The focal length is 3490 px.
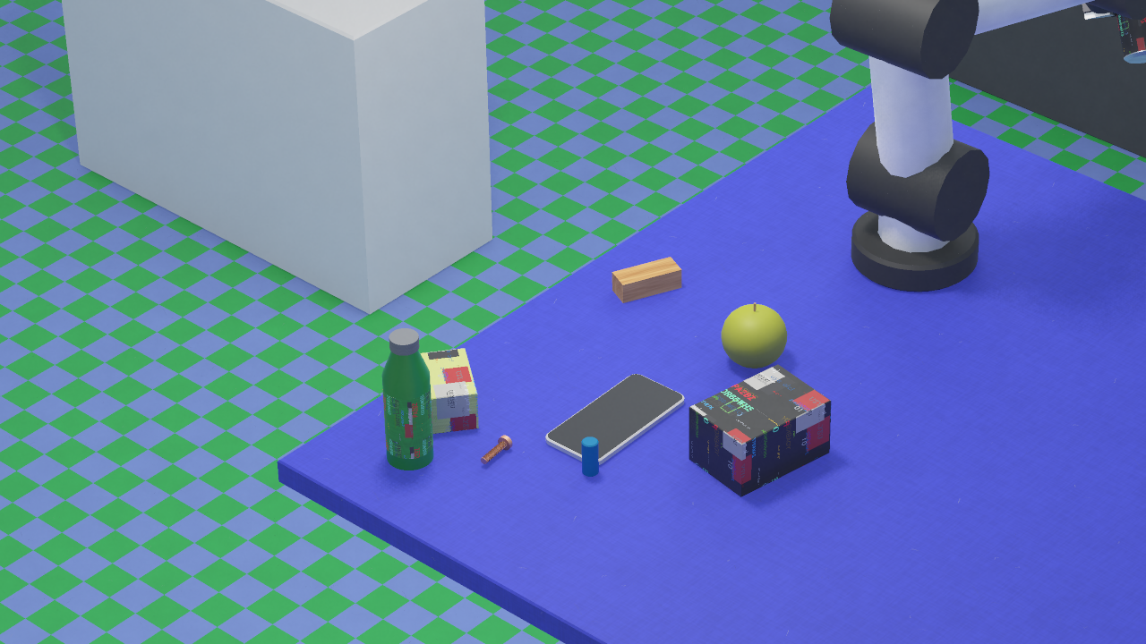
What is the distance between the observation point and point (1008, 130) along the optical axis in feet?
18.600

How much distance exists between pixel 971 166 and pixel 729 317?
326 mm

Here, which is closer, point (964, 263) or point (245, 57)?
point (964, 263)

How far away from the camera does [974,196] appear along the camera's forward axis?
382.6 centimetres

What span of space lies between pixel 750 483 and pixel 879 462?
14.3cm

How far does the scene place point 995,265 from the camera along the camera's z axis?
12.729 ft

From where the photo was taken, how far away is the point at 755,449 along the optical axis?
3517 mm

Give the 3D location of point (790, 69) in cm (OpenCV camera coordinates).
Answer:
(36.3, -42.3, 583.9)

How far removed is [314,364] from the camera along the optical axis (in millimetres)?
5157

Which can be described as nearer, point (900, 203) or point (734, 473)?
point (734, 473)

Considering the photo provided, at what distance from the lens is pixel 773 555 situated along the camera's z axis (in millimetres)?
3460

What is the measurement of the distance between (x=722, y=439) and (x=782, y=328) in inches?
8.55

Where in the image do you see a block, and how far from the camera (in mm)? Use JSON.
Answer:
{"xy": [646, 280], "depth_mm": 3826}

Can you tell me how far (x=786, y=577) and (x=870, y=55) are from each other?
600 mm

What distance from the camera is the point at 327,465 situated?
3.594m

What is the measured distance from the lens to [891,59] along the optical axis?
3.660 m

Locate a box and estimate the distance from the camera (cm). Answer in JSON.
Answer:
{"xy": [451, 391], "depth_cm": 362.0}

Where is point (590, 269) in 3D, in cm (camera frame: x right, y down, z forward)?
(1.9, -5.8, 388.5)
